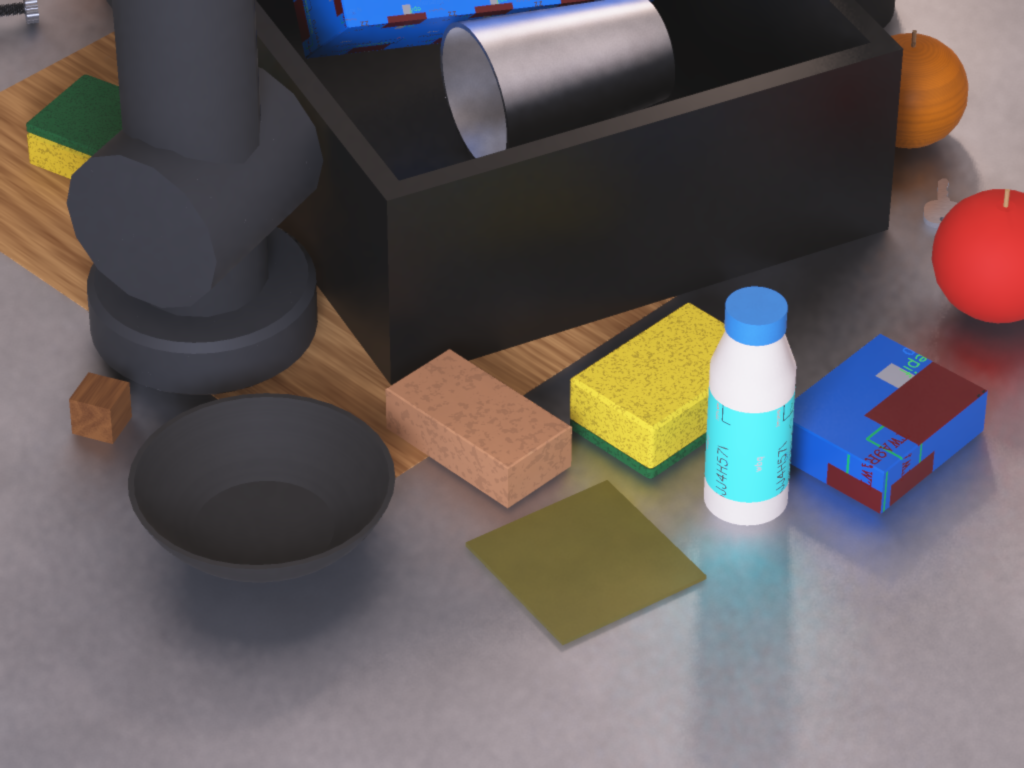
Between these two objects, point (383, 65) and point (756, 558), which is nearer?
point (756, 558)

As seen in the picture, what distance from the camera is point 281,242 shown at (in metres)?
2.08

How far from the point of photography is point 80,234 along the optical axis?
201.0 cm

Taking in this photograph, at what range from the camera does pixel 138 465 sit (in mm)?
1940

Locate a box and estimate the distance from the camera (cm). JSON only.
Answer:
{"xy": [883, 422], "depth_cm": 197.8}

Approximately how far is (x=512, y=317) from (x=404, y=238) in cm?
9.5

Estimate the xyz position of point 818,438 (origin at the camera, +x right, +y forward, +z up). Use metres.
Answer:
(0.154, 1.971, -0.027)

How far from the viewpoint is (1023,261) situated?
204.1 cm

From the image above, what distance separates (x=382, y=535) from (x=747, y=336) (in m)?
0.21

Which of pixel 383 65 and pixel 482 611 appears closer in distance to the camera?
pixel 482 611

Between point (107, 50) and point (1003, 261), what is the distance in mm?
557

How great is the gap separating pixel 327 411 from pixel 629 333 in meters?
0.19

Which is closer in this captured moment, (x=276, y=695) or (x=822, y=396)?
(x=276, y=695)

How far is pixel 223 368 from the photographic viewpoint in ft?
6.63

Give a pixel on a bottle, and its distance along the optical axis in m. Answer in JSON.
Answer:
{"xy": [750, 411], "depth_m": 1.913}

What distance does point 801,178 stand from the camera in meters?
2.09

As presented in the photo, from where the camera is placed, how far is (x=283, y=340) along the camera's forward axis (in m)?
2.03

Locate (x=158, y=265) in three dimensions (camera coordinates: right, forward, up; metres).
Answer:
(-0.179, 1.992, 0.060)

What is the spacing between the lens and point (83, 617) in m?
1.91
